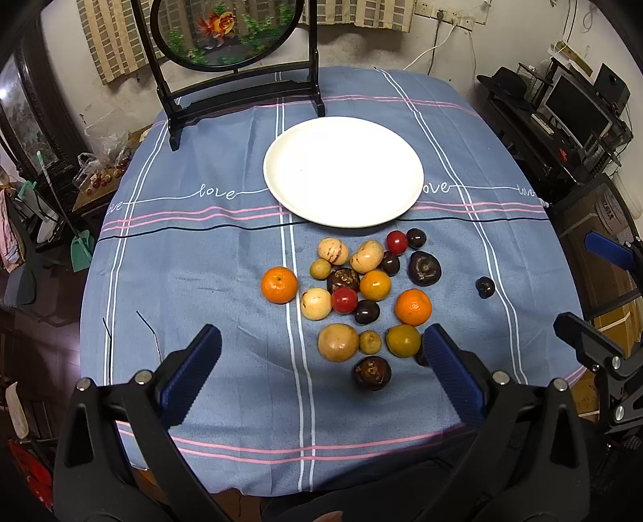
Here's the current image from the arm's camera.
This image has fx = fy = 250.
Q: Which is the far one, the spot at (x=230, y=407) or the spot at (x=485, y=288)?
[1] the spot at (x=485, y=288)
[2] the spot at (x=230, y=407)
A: 1
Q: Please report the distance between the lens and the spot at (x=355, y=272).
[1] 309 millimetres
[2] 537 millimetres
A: 1
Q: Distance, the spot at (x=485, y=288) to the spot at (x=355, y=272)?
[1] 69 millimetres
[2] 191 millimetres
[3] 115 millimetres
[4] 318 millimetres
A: 2
